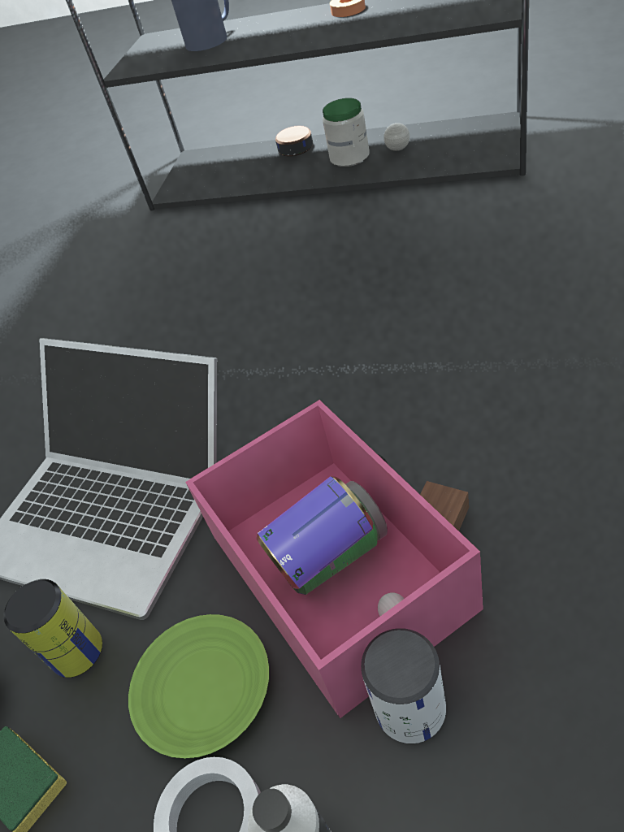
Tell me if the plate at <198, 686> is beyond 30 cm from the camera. Yes.
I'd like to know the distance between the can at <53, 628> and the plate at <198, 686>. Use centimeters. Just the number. 17.4
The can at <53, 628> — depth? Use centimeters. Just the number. 77.6
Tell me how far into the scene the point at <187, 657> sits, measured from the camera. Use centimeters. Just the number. 83.0
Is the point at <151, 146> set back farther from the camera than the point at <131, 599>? Yes.
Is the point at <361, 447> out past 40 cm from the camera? Yes.
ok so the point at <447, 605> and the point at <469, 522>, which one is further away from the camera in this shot point at <469, 522>
